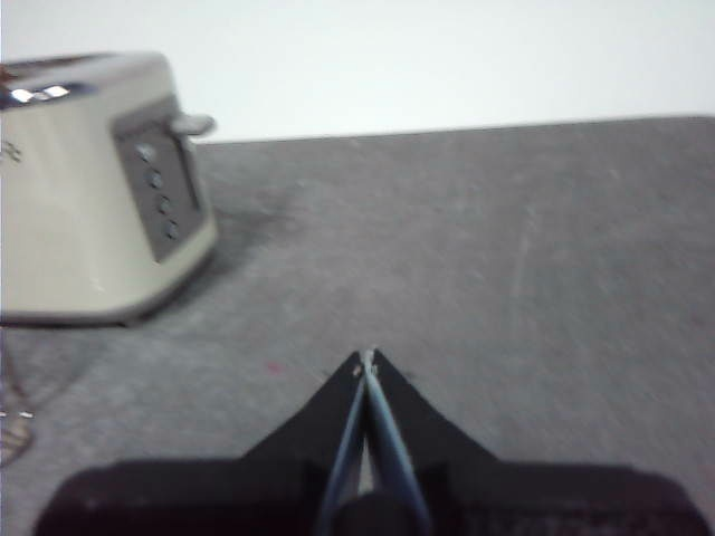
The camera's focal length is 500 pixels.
In the pointing direction, the distance still to close between the jaws and the toaster near (110, 223) is 22 cm.
Moving straight along its axis, the tool tip reaches the level of the button near (154, 181) after 26 cm.
The lateral offset of the toaster near (110, 223) from the gripper fingertips is 17 cm left.
